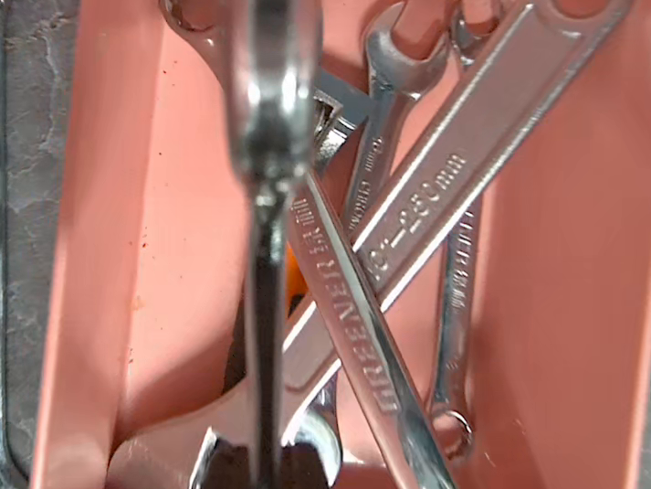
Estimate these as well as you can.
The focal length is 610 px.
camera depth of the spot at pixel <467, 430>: 0.26 meters
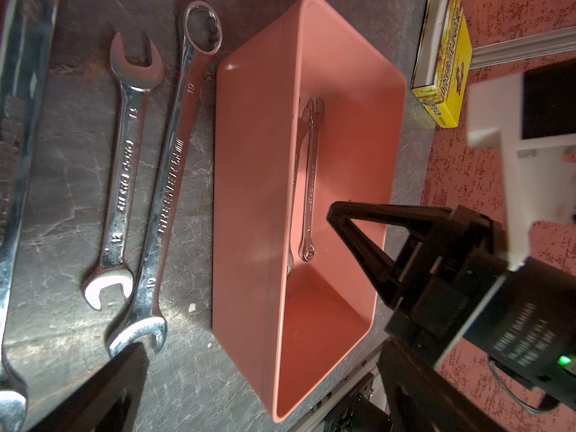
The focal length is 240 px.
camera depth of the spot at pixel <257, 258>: 0.16 meters
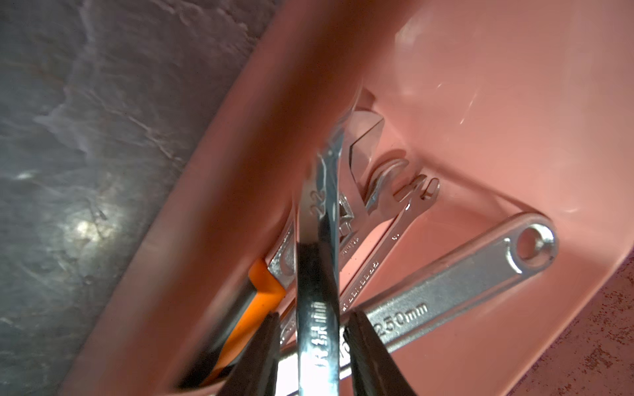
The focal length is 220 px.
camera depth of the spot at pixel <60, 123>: 0.07 meters
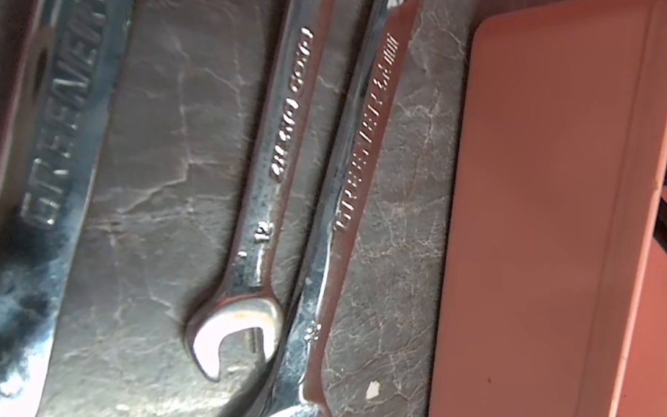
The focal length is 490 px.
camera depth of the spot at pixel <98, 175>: 0.13 meters
